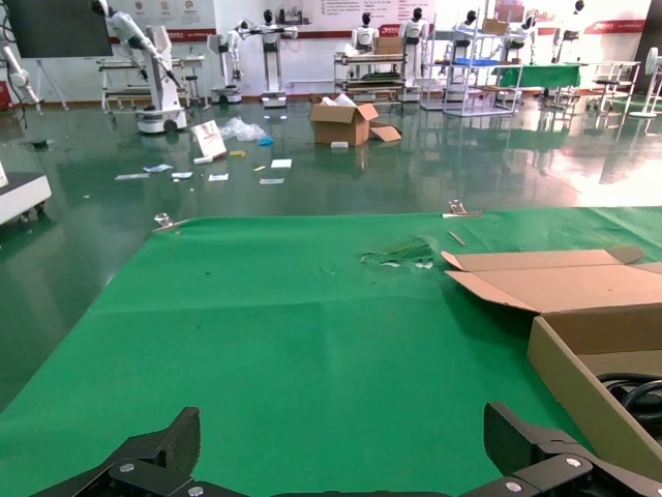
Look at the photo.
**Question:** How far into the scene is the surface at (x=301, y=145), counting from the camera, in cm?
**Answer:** Its depth is about 406.7 centimetres.

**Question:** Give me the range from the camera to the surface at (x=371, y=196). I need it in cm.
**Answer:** I'd estimate 294.3 centimetres.

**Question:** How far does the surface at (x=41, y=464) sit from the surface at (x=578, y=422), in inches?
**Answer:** It's about 18.0 inches.

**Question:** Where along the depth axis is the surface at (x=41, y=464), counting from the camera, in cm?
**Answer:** Estimated at 33.7 centimetres.

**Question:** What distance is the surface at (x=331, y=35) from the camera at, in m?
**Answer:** Its depth is about 5.240 metres.

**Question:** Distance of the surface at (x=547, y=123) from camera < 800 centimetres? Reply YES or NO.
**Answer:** YES.

